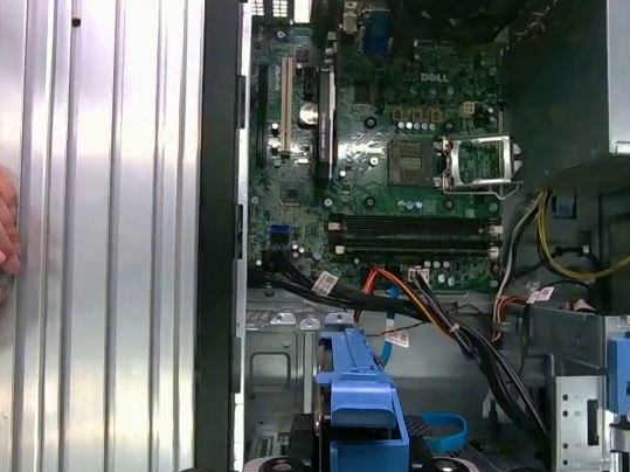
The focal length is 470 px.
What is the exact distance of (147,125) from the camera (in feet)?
1.453

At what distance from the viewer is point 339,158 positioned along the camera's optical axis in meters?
0.432

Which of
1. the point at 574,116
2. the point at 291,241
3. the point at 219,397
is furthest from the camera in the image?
the point at 291,241

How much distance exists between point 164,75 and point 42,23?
0.400 ft

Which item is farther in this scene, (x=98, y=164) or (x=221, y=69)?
(x=98, y=164)

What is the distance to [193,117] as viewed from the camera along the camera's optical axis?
446 mm

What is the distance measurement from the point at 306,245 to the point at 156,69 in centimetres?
22.1

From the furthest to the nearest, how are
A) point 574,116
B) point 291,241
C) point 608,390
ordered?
point 291,241
point 574,116
point 608,390

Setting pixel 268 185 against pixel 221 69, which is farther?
pixel 268 185

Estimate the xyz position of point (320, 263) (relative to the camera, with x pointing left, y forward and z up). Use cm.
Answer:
(-0.5, 41.9, -2.5)

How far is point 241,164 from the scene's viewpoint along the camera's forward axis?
27.3 centimetres

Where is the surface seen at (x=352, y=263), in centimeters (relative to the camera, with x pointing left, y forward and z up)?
(-3.4, 41.9, -2.5)

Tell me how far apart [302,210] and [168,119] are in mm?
154

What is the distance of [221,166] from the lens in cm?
26.5

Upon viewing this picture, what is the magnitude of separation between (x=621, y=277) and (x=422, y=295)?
0.191 m

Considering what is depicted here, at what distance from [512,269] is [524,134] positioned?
0.123m

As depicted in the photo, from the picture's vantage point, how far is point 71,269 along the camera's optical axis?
426 mm

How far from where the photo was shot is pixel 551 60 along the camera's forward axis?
372mm

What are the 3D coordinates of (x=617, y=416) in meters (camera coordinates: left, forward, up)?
(-0.191, 0.279, -0.114)

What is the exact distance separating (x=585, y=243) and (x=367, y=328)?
24.3cm

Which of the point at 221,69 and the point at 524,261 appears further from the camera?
the point at 524,261

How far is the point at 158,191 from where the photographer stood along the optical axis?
1.435ft

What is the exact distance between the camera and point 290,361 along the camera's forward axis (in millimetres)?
427
